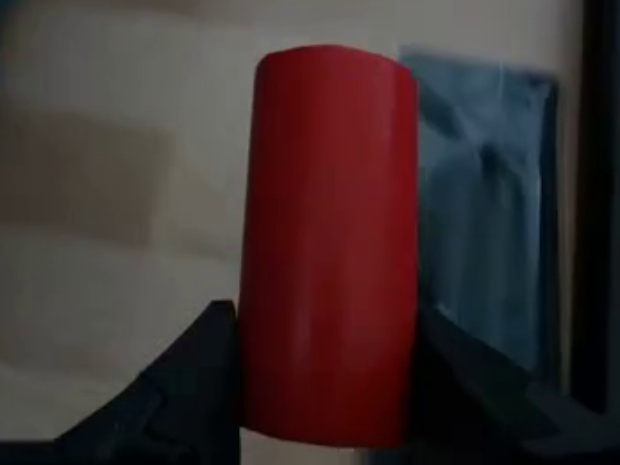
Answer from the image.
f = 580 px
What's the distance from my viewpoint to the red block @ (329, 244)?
8.6 cm.

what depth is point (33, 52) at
19.7 cm.

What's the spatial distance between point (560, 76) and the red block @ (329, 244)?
16.5 cm.

